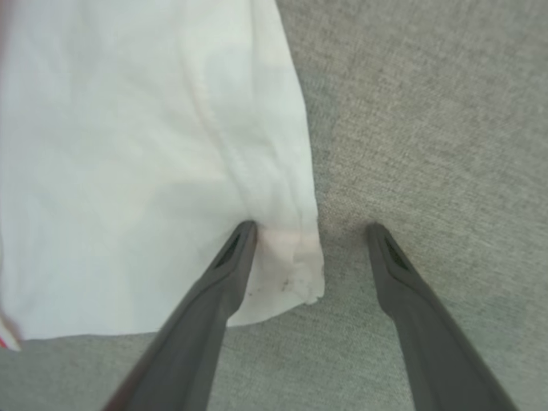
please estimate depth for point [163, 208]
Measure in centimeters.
Looks like 9.8cm.
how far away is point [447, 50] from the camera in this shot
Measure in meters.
It's roughly 0.072m from the lens.
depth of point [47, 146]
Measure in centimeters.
Close to 9.2cm.
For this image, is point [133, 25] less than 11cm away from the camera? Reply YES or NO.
YES
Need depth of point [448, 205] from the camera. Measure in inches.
I'd say 3.4in.
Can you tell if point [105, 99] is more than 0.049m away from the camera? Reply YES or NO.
YES
